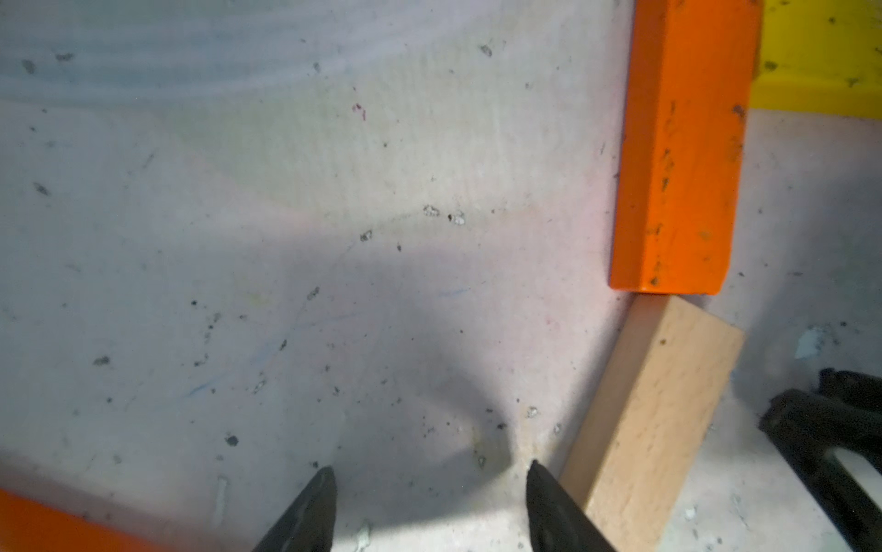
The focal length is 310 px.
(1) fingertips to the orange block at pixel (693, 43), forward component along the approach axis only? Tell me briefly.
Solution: Looks like 4.2 cm.
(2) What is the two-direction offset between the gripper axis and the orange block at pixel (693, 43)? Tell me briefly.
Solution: Move the gripper 7.1 cm right and 10.7 cm up.
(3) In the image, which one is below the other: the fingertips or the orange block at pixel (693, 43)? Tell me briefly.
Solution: In the image, the fingertips are below the orange block at pixel (693, 43).
